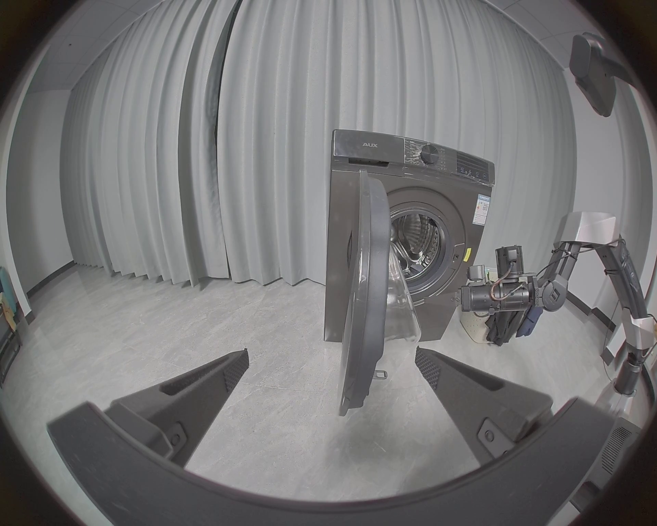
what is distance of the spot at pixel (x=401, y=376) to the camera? The camera's distance to the spot at pixel (x=401, y=376) comes out to 62.4 cm.
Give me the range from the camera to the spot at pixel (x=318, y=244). The spot at pixel (x=318, y=244) sits 112.3 cm from the camera.
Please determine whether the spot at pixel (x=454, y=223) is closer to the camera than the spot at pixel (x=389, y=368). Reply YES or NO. YES
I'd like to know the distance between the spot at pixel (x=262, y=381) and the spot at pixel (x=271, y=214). The Euclidean distance from the spot at pixel (x=262, y=381) to the spot at pixel (x=271, y=214) measures 91.6 cm.
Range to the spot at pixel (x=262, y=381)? The camera sees the spot at pixel (x=262, y=381) at a depth of 58.6 cm.
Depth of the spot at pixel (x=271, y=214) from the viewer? The spot at pixel (x=271, y=214) appears at a camera distance of 107.8 cm.
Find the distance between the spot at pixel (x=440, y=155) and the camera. Relative to the camera, the spot at pixel (x=440, y=155) sits at a depth of 44.7 cm.
